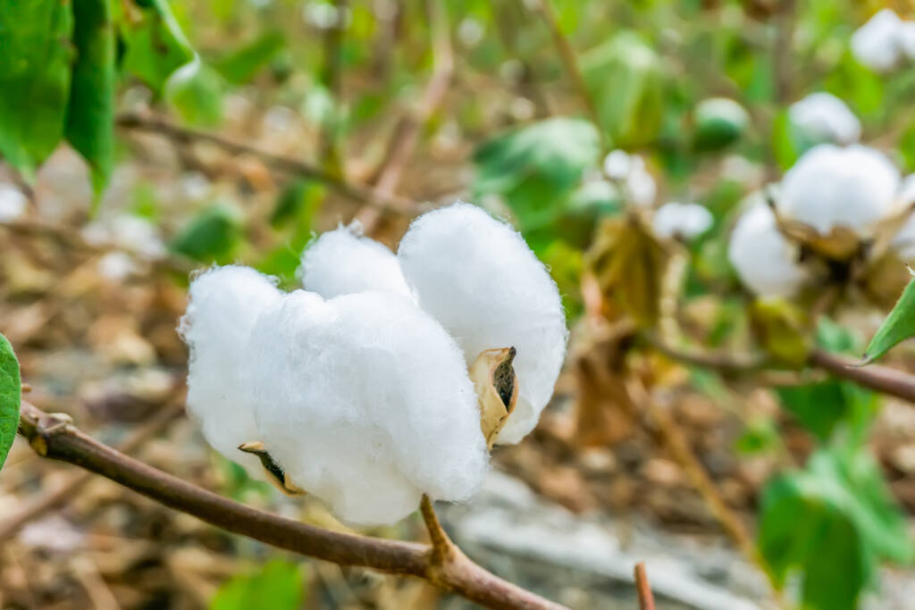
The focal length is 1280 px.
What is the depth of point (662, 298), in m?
0.310
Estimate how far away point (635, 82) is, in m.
0.416
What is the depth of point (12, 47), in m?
0.173
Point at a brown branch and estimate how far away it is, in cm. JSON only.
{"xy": [268, 160], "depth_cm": 39.2}
